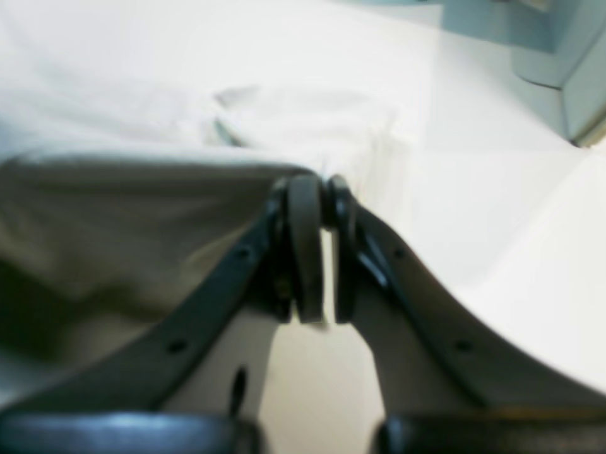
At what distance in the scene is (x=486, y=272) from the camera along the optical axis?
0.912 feet

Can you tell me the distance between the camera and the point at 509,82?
1.390 feet

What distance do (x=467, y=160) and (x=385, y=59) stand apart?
0.17m

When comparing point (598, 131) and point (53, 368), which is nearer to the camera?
point (53, 368)

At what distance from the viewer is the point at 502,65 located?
0.44 m

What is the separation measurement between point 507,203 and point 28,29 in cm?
53.5

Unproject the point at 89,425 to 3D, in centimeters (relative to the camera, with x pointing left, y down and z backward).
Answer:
(2.3, 2.2, -3.9)

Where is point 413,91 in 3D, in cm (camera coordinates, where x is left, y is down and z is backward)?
(-12.9, -15.9, -39.6)

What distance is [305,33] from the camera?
0.43m

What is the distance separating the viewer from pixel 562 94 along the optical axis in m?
0.42

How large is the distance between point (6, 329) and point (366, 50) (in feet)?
1.44

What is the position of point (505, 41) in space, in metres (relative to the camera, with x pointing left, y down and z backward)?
(-0.291, -0.266, -0.477)

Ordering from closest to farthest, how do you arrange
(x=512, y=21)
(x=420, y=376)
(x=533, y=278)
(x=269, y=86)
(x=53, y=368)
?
1. (x=420, y=376)
2. (x=53, y=368)
3. (x=533, y=278)
4. (x=269, y=86)
5. (x=512, y=21)

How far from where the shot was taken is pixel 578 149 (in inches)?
14.58

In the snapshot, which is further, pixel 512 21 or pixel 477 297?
pixel 512 21

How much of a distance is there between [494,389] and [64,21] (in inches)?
20.76

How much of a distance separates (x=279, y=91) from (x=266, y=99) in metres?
0.02

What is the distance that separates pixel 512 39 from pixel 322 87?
32.2cm

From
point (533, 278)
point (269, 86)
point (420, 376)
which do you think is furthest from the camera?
point (269, 86)

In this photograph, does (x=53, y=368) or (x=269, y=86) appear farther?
(x=269, y=86)

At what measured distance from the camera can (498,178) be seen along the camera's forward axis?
0.34 meters

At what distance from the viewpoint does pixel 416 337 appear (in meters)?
0.06

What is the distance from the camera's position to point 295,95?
361 millimetres
